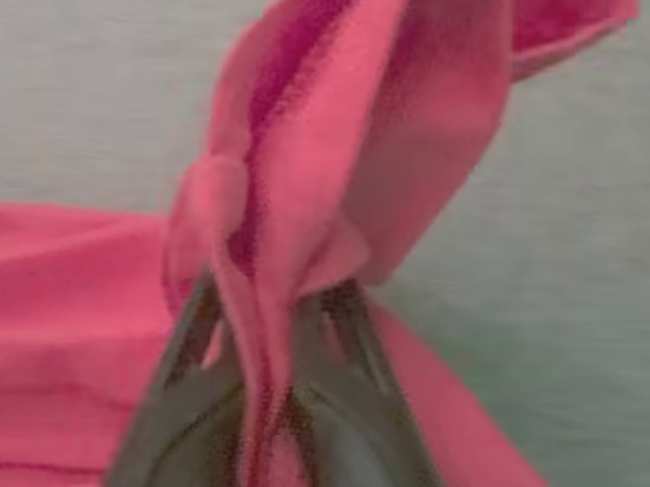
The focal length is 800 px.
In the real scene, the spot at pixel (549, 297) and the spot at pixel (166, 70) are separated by 14.6 cm, point to point.
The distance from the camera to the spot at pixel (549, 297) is 21.5 cm.
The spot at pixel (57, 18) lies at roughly 29.7 cm from the camera.
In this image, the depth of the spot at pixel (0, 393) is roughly 20.3 cm.
